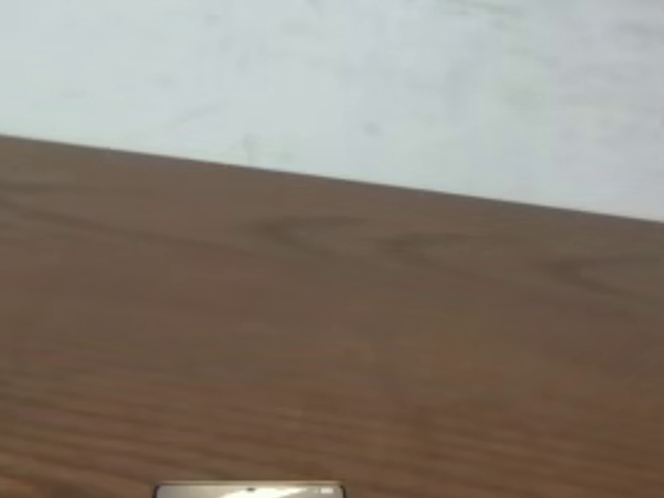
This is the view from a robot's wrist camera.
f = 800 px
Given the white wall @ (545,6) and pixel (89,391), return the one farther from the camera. The white wall @ (545,6) is farther.
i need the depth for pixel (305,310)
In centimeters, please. Estimated at 45.5 cm.
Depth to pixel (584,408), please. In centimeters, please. It's roughly 40.5 cm from the lens.
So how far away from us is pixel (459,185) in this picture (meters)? It's 0.626 m away.
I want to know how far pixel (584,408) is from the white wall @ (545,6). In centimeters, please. I'd say 30.0 cm.
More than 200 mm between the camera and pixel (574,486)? Yes
